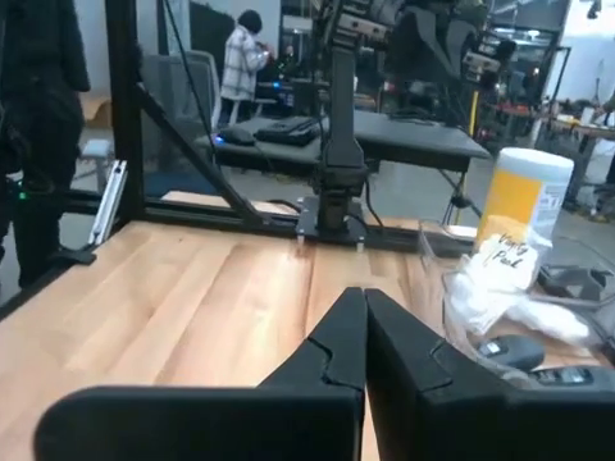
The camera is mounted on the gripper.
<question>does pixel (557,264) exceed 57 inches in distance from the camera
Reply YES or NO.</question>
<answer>NO.</answer>
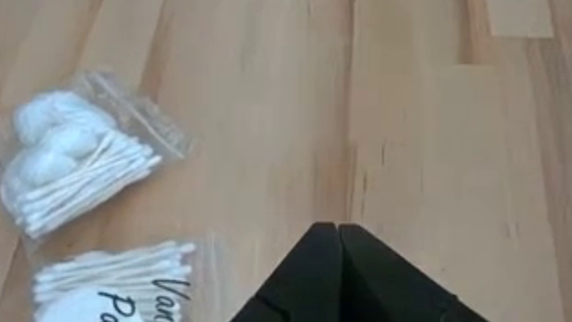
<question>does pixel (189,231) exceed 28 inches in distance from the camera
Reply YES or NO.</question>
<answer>NO.</answer>
